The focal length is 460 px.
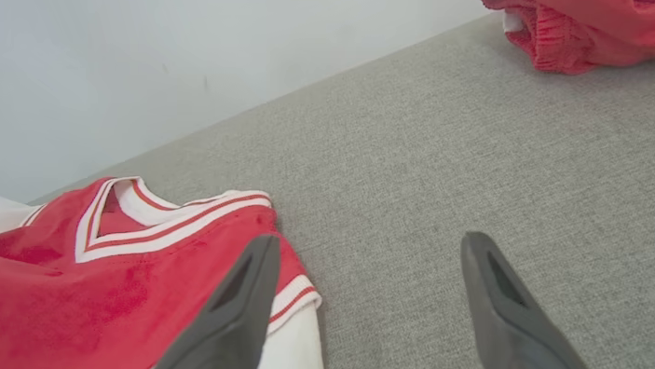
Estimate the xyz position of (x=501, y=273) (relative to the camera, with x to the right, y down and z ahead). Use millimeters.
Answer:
(37, 19, 91)

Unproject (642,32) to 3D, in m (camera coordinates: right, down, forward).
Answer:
(0.156, -0.077, 0.213)

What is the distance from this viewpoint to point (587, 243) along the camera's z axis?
0.16 meters

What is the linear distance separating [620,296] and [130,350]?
19.3 cm

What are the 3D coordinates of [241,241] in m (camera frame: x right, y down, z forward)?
(-0.039, 0.027, 0.216)

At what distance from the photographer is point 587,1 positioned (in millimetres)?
206

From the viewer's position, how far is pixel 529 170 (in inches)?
8.07

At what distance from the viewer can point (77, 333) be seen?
219 mm

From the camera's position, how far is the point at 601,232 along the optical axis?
163 mm

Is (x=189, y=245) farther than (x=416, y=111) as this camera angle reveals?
No

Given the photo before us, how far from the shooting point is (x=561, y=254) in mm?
162

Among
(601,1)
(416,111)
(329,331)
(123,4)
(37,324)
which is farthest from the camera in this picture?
(123,4)

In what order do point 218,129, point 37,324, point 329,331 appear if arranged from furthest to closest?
point 218,129 → point 37,324 → point 329,331

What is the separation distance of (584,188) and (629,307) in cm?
6.3

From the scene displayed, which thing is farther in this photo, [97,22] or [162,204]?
[97,22]

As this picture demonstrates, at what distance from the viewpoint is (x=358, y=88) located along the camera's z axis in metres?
0.36

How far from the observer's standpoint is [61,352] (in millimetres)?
215

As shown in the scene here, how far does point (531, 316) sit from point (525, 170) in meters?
0.14

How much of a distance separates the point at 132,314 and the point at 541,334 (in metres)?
0.19

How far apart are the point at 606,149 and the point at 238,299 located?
0.18 m

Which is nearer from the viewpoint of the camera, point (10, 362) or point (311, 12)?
point (10, 362)

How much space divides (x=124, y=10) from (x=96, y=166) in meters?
0.20

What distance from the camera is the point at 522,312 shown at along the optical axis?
0.257 ft
